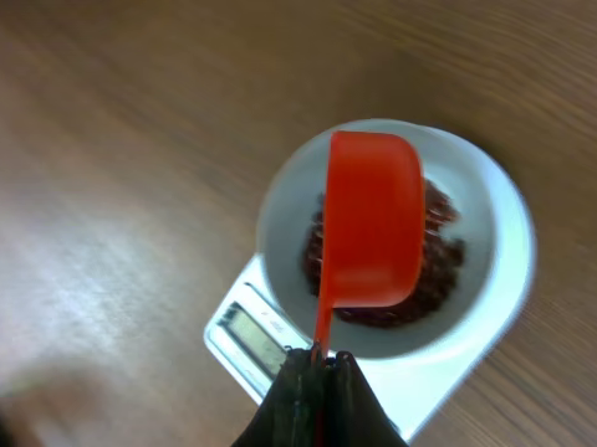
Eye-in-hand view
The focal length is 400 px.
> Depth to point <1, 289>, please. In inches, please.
approx. 17.0 in
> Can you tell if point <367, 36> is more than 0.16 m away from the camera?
yes
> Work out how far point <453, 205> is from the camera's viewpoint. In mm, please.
approx. 223 mm
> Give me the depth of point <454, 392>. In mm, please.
approx. 247 mm
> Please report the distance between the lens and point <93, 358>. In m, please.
approx. 0.369 m
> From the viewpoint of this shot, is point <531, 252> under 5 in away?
no
